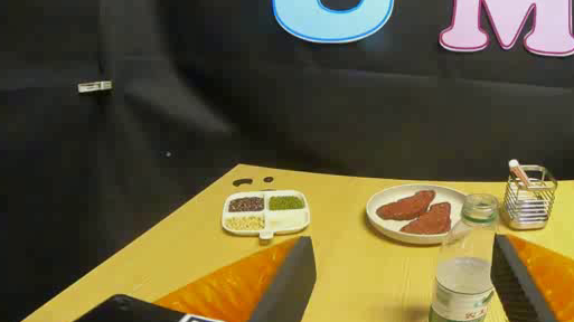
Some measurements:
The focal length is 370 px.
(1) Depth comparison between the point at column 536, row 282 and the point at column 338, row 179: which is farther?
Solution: point at column 338, row 179
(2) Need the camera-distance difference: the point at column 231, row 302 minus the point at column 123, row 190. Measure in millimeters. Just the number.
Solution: -902
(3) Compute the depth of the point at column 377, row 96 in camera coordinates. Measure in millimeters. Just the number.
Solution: 773
